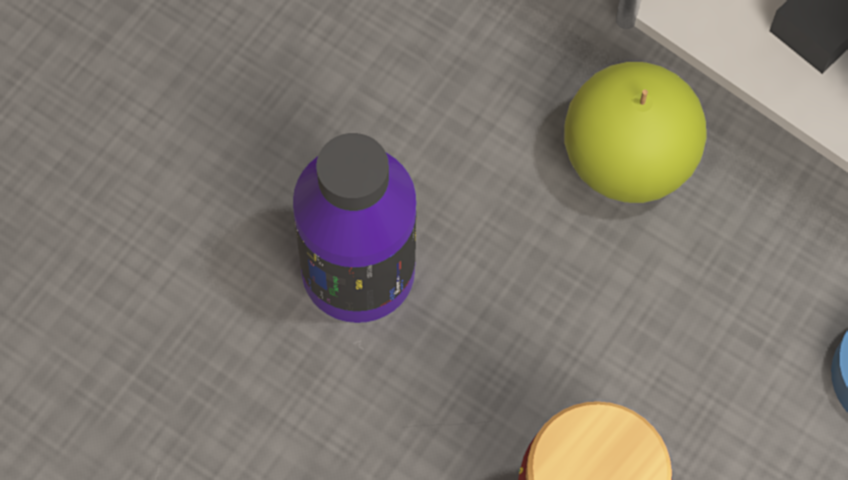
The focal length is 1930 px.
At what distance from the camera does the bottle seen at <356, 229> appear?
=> about 81.3 centimetres
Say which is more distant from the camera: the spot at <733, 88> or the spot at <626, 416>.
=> the spot at <733, 88>
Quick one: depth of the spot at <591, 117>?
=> about 87.8 centimetres
